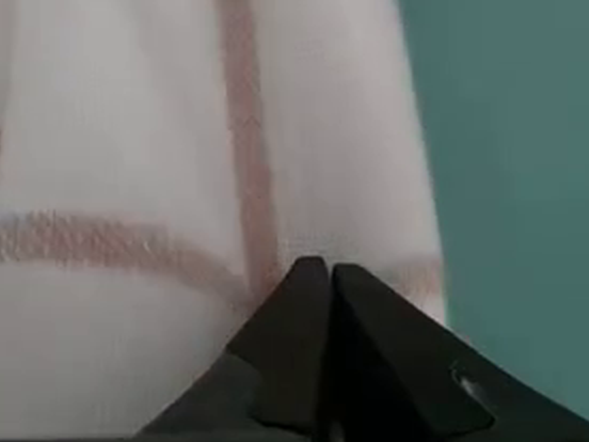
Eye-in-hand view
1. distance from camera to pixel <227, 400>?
66 millimetres
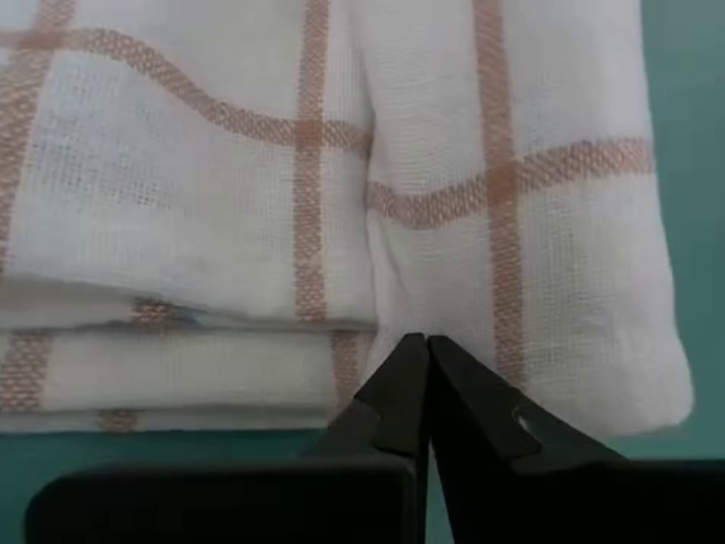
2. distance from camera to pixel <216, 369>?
119 millimetres
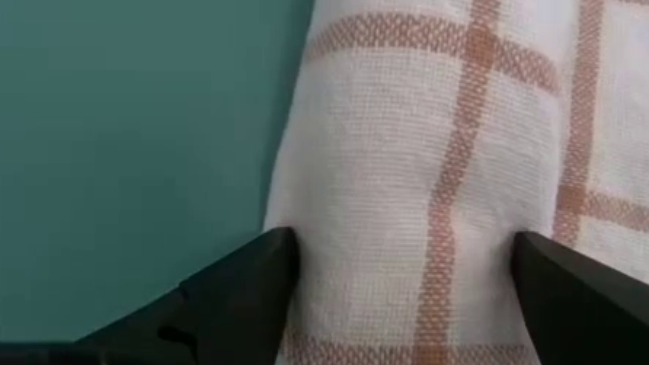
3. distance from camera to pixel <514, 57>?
107 millimetres
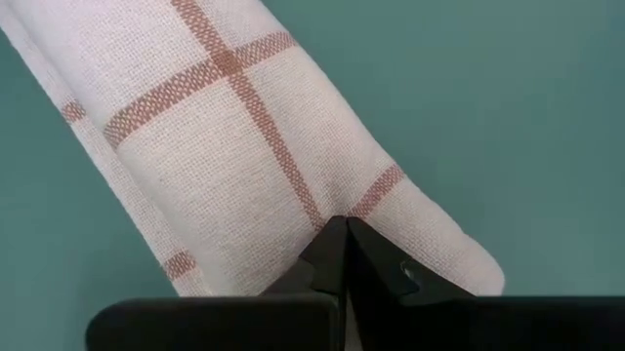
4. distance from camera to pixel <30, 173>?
103 millimetres
